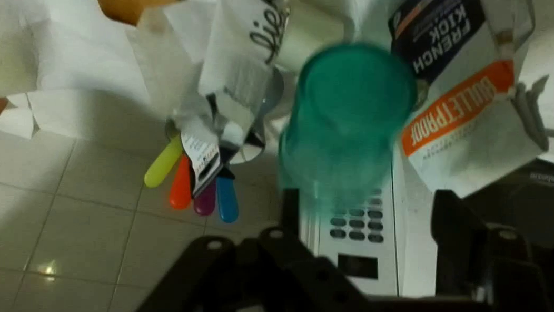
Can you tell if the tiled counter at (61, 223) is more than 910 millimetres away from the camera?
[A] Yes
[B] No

B

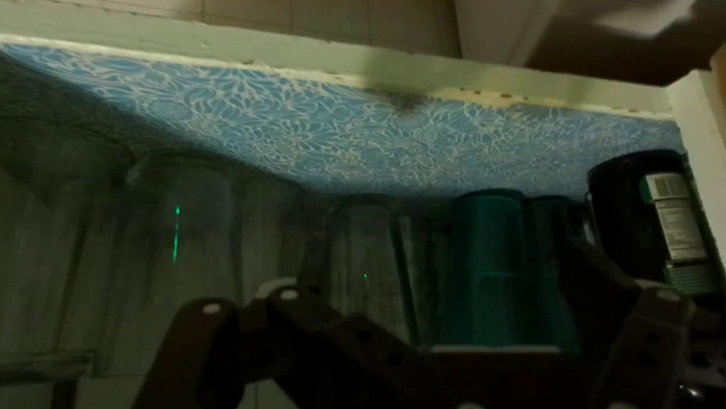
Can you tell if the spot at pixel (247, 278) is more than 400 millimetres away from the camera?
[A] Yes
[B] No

B

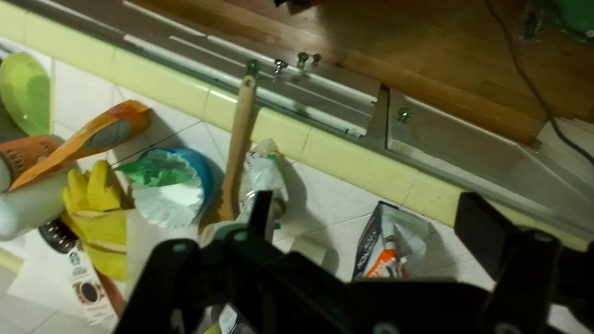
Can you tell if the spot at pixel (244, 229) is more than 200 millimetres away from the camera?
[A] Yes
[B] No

B

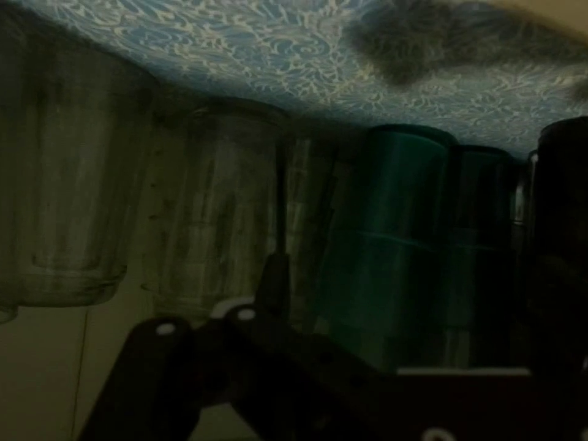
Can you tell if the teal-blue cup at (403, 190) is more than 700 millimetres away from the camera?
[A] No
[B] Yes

A

